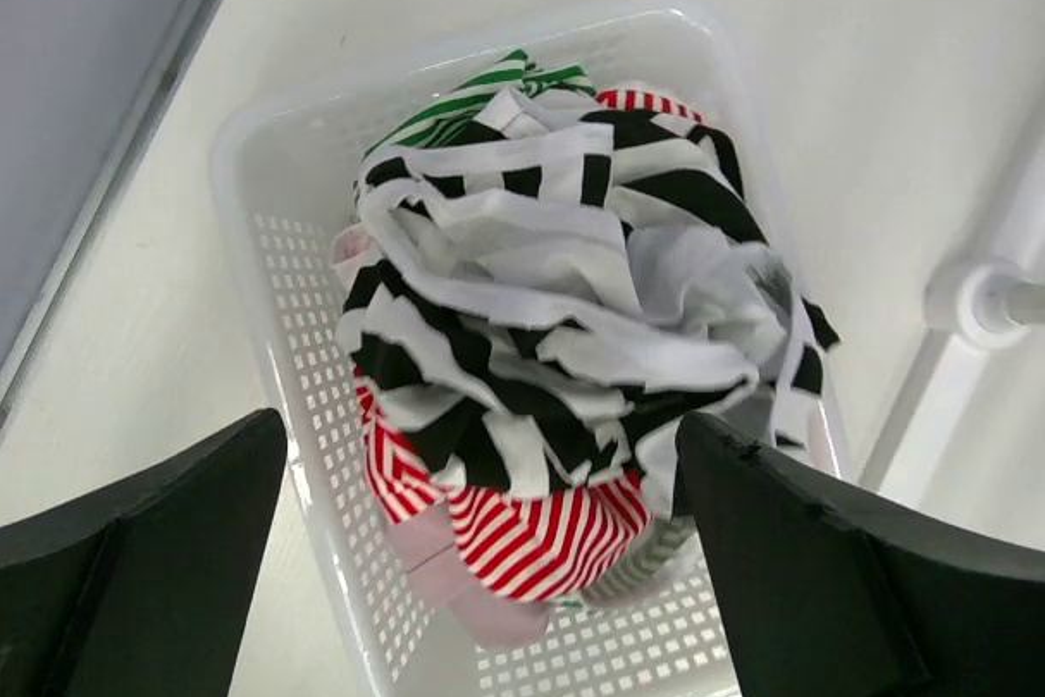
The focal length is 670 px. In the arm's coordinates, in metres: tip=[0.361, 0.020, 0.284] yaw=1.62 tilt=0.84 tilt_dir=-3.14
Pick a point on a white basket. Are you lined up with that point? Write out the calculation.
White basket: pixel (606, 677)
Where the gripper would land if lowered vertically: (477, 383)
Offset right in the image ~ 0.072 m
Offset up in the image ~ -0.164 m
Image right, in the arm's axes = (cos(yaw), sin(yaw)) = (cos(1.62), sin(1.62)) = (-0.049, 0.999)
Image up, in the arm's axes = (-sin(yaw), cos(yaw)) = (-0.999, -0.049)
Move = offset right * image right + offset up * image up = 0.072 * (-0.049, 0.999) + (-0.164) * (-0.999, -0.049) = (0.160, 0.080) m
Target = tip + move = (0.361, 0.020) + (0.160, 0.080) = (0.521, 0.100) m
Distance to move = sqrt(0.160**2 + 0.080**2) = 0.179 m
Lined up (within 0.02 m)? 0.179 >= 0.02, so no
